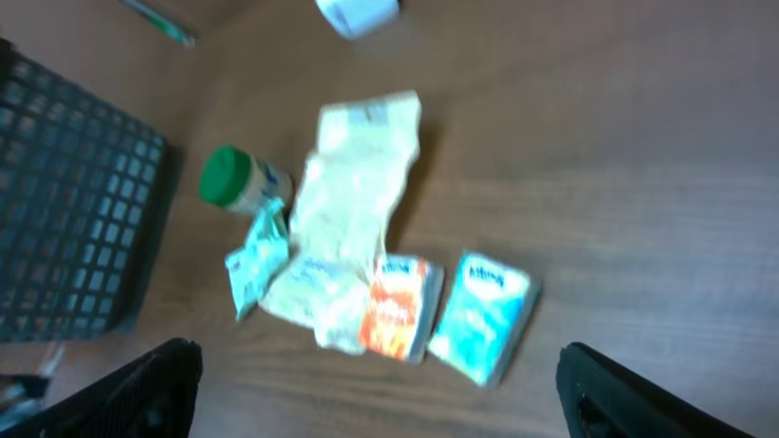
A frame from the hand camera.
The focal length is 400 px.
### If paper is unrolled rightward across the image from beyond both, which of the green lid or the teal pack at column 475, row 340 vanishes under it second?
(A) the teal pack
(B) the green lid
(A) the teal pack

### If the box drawn around the orange Kleenex tissue pack at column 396, row 327 is expanded until it covers the green lid too, which vertical edge of the box stays where it was, the left or right one?
(A) left
(B) right
(B) right

### Pulled directly away from the camera, would the teal pack at column 475, row 340 lead the way ahead of the green lid?
(A) yes
(B) no
(B) no

### After rotating the image 180 degrees, would the orange Kleenex tissue pack at column 396, row 327 be shown lower than the green lid?
(A) no
(B) yes
(A) no

